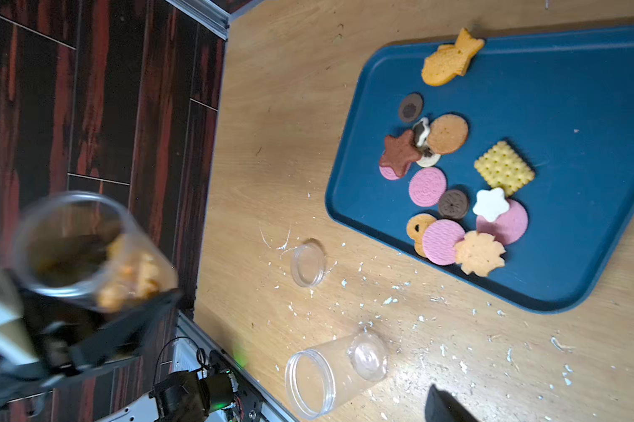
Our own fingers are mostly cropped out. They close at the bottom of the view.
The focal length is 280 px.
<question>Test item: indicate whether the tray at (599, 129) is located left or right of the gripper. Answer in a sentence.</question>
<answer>In the photo, the tray at (599, 129) is found to the right of the gripper.</answer>
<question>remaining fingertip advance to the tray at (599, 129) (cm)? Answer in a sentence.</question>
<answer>The axial distance from the jaws to the tray at (599, 129) is 18.6cm.</answer>
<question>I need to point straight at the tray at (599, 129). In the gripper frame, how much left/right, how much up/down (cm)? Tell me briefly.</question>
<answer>You'd move 23.5cm to the right and 6.7cm up.</answer>
